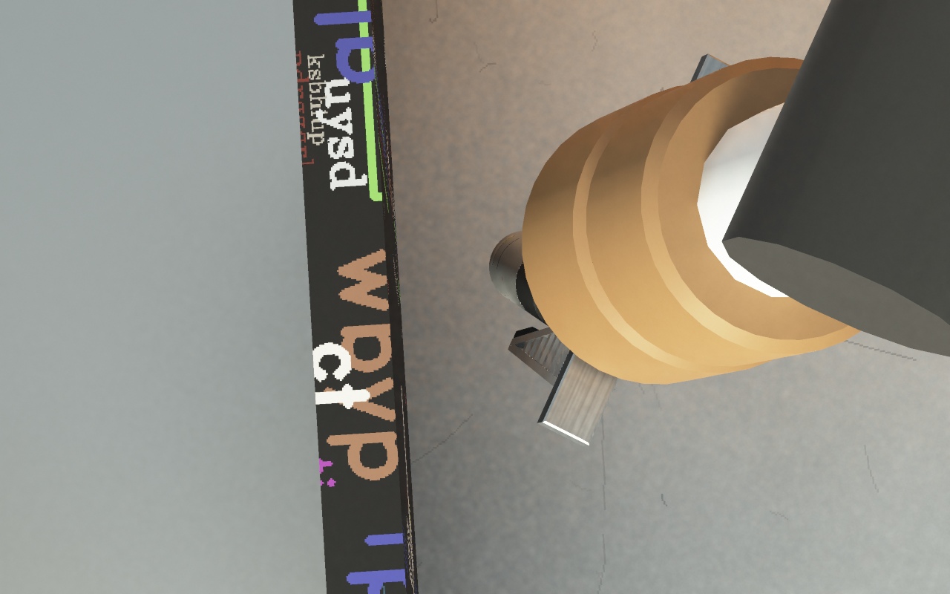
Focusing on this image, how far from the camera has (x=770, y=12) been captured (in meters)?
1.18

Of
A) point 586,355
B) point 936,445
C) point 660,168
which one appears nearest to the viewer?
point 660,168

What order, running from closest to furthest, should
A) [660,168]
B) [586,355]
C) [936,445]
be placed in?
[660,168] < [586,355] < [936,445]

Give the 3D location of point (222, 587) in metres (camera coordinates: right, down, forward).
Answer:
(-0.146, 0.168, 2.033)

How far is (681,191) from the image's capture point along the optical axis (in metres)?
0.80

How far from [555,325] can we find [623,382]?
28.0 centimetres

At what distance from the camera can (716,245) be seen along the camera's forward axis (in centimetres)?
79.2

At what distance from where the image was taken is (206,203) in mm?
2069

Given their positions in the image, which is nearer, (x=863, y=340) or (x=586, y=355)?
(x=586, y=355)

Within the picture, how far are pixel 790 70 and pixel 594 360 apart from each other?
0.11m

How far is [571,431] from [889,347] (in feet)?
0.96

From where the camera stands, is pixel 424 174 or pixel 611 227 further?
pixel 424 174

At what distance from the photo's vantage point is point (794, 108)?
727mm

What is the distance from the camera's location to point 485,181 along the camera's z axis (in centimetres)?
116.9

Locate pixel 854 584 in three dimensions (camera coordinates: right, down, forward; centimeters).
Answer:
(12.4, 9.4, 114.8)

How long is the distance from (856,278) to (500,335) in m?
0.46

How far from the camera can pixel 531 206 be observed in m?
0.88

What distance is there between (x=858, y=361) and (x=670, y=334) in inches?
13.71

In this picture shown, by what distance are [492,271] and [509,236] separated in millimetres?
12

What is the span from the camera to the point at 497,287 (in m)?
1.01

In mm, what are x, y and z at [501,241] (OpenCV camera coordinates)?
(8, -16, 1018)

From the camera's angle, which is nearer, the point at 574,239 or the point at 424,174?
the point at 574,239

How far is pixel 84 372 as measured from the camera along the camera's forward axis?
2.05 metres
